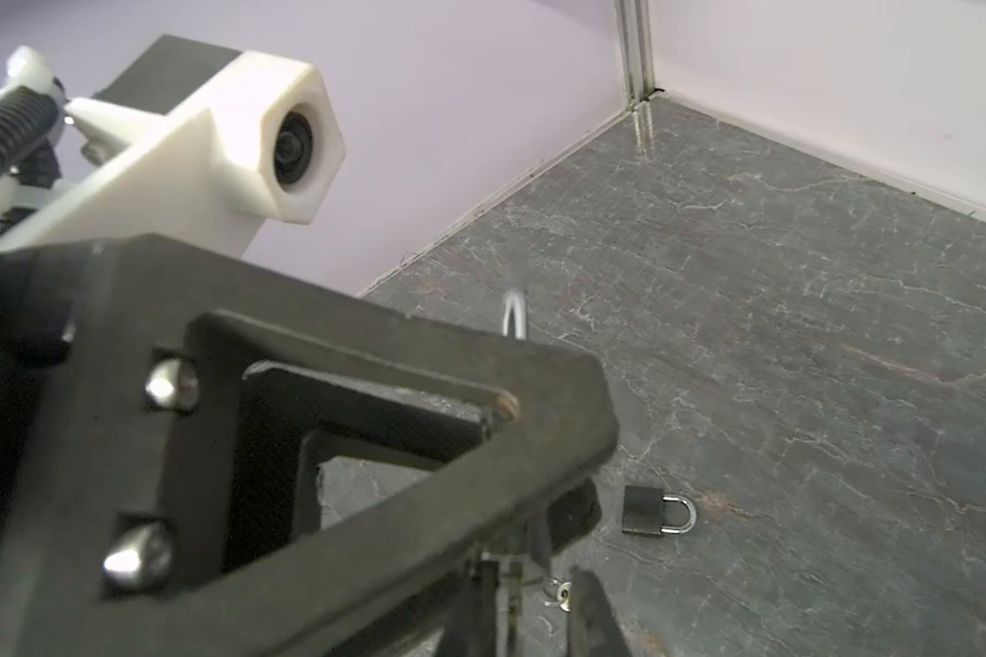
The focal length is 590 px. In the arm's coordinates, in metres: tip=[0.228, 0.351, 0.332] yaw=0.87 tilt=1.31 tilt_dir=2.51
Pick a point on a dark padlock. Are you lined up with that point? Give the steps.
Dark padlock: pixel (644, 497)
Going straight down, the gripper lands at: (522, 608)
Gap right in the picture ≈ 0.013 m
Gap up in the picture ≈ 0.176 m
Picture right, in the arm's axes = (cos(yaw), sin(yaw)) = (cos(0.87), sin(0.87)) = (0.645, 0.764)
Picture up, in the arm's axes = (-sin(yaw), cos(yaw)) = (-0.764, 0.645)
Move = gap right × picture right + gap up × picture up = 0.013 × (0.645, 0.764) + 0.176 × (-0.764, 0.645) = (-0.126, 0.123) m
New position = tip + move = (0.228, 0.351) + (-0.126, 0.123) = (0.102, 0.474) m
Length of the move = √((-0.126)² + 0.123²) = 0.176 m
Lined up (within 0.02 m)? 0.176 ≥ 0.02, so no
